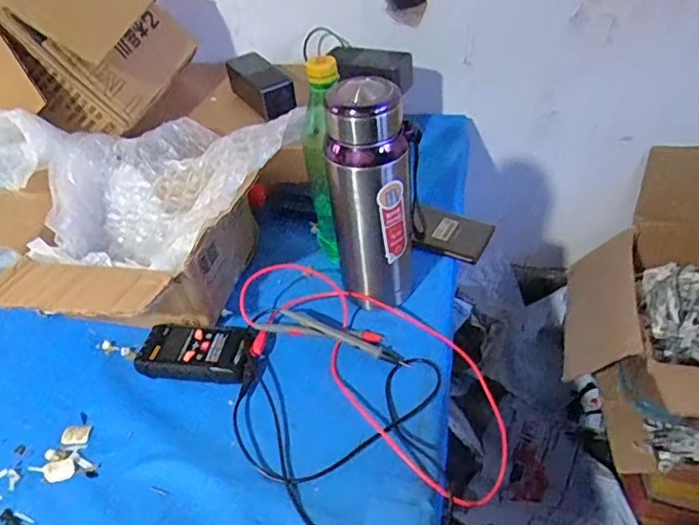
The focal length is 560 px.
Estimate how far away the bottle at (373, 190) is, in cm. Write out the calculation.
Endpoints: (372, 76), (372, 297)
Physical size ≈ 21.8 cm
Size in the image = 297 - 76 = 221 px
Distance from the camera = focal length * physical size / size in the image = 560 * 21.8 / 221 = 55.2 cm
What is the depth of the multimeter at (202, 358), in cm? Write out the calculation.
Endpoints: (140, 348), (249, 357)
Physical size ≈ 11.1 cm
Size in the image = sqrt((249 - 140)^2 + (357 - 348)^2) = 109 px
Distance from the camera = focal length * physical size / size in the image = 560 * 11.1 / 109 = 57.0 cm
